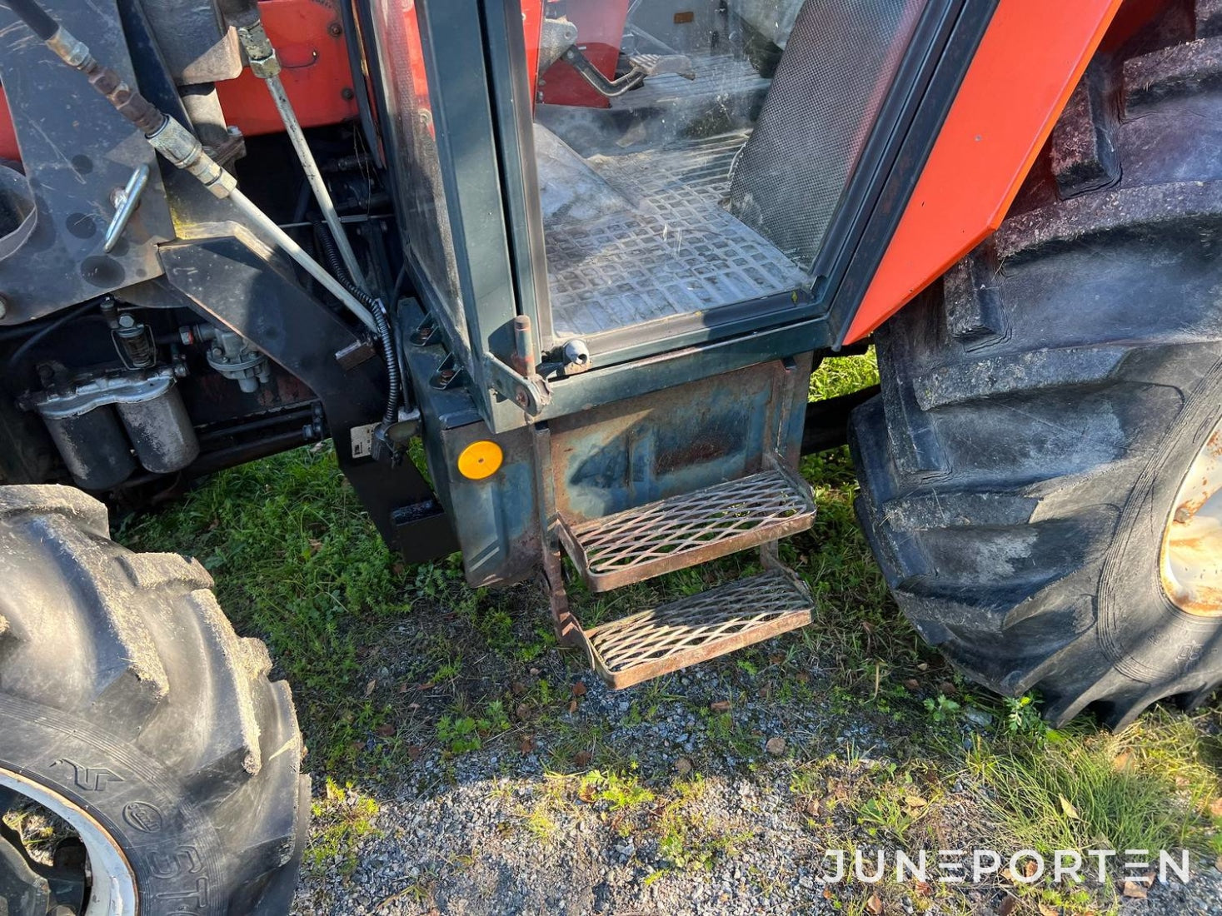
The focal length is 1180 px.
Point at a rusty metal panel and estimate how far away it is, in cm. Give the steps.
Position in the image: (677, 440)
Opposite edges: (555, 481), (805, 395)
Size in the image = √((805 - 555)² + (481 - 395)²) = 264 px
True size ≈ 44.2 cm
Depth = focal length · true size / size in the image = 1180 · 44.2 / 264 = 197.6 cm
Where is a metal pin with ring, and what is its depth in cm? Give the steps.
Position in the image: (125, 206)
Opposite edges: (104, 251), (146, 164)
Size in the image = √((146 - 104)² + (251 - 164)²) = 97 px
True size ≈ 13.0 cm
Depth = focal length · true size / size in the image = 1180 · 13.0 / 97 = 158.1 cm
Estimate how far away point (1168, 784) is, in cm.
207.8
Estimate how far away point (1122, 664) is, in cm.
196.4
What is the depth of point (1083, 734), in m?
2.14
